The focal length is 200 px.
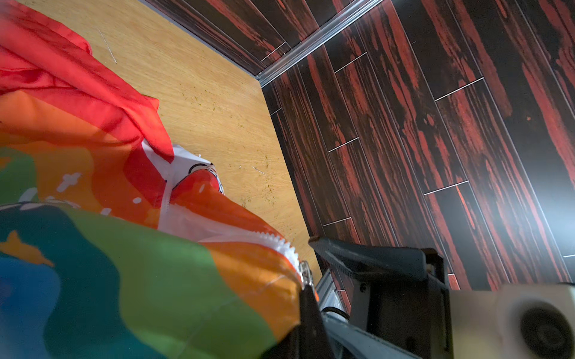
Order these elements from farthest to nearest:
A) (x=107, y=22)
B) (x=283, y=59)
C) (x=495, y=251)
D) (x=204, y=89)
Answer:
(x=283, y=59) > (x=495, y=251) > (x=204, y=89) > (x=107, y=22)

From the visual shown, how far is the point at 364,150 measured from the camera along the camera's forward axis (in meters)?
0.657

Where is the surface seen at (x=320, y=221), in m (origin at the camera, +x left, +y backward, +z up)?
(-0.086, -0.735, -0.131)

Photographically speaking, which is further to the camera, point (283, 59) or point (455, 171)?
point (283, 59)

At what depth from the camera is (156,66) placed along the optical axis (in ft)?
1.264

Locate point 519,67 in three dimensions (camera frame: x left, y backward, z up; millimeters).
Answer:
(-545, -493, 268)

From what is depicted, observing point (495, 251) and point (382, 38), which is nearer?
point (495, 251)

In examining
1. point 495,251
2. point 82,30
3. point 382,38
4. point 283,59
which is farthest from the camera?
point 283,59

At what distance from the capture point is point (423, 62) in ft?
1.896

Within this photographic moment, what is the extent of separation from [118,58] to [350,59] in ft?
1.993

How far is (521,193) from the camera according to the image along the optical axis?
0.506 metres

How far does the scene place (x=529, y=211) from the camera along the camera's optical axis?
502 mm

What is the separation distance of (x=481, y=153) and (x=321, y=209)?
1.545 feet

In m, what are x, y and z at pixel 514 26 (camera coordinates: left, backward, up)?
(-0.533, -0.495, 0.362)

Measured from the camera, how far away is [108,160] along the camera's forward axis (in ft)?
0.761

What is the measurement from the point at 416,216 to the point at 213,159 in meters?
0.582

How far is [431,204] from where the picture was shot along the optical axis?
23.08 inches

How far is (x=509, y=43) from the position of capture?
19.63 inches

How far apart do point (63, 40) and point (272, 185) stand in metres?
0.451

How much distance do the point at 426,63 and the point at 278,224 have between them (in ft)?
1.971

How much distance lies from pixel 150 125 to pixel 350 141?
1.836ft

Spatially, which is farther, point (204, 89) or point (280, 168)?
point (280, 168)

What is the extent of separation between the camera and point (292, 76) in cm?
75.6
